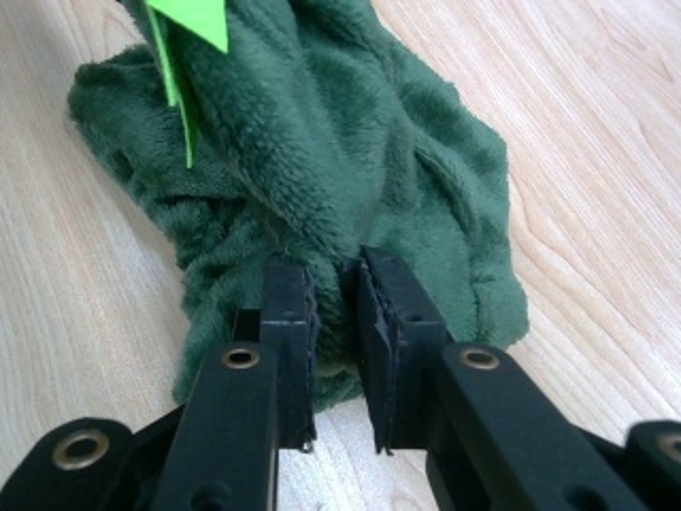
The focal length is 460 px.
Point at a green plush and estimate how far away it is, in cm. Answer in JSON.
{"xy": [350, 160], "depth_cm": 9.7}
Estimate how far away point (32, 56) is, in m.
0.19
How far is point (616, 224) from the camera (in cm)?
21.6
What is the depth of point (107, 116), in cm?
15.6
